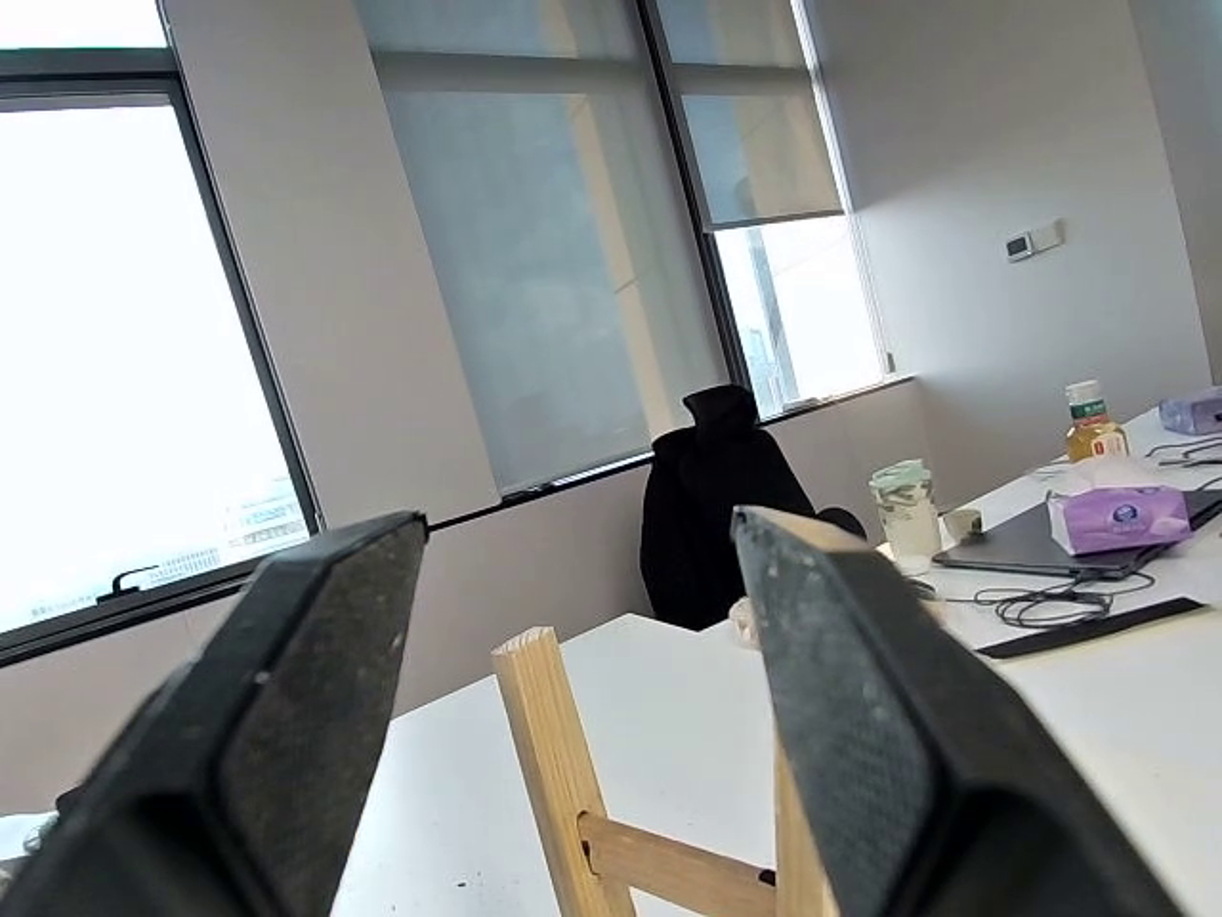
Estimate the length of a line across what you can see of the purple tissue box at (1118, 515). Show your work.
Physical size ~ 7.2 cm
Endpoints: (1115, 487), (1123, 546)
Size in pixels = sqrt((1123 - 1115)**2 + (546 - 487)**2) = 60 px
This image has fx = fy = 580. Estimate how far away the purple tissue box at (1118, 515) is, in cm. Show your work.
Distance from the camera = focal length * physical size / size in pixels = 580 * 7.2 / 60 = 69.6 cm
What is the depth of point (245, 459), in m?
1.481
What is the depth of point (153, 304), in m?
1.416
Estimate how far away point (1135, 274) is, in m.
1.686
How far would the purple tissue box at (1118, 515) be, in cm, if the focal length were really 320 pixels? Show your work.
Distance from the camera = focal length * physical size / size in pixels = 320 * 7.2 / 60 = 38.4 cm
